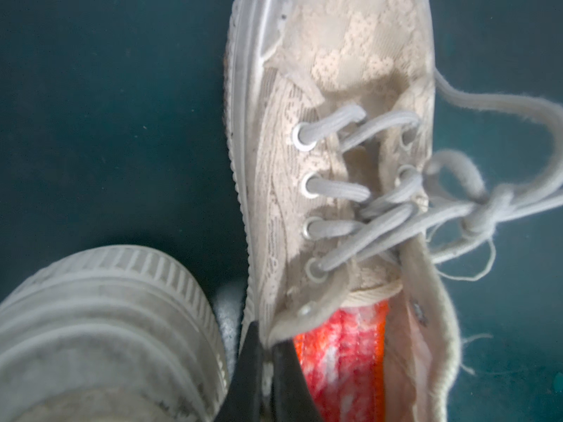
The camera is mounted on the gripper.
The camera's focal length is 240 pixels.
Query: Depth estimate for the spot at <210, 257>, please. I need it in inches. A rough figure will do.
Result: 5 inches
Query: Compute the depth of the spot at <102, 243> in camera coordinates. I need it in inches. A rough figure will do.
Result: 4 inches
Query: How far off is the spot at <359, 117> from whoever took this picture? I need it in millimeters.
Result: 85 millimeters
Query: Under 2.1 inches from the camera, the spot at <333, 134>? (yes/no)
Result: No
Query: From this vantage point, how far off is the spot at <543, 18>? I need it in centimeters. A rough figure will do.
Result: 18 centimeters
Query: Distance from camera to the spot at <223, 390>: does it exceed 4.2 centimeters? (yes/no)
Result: Yes
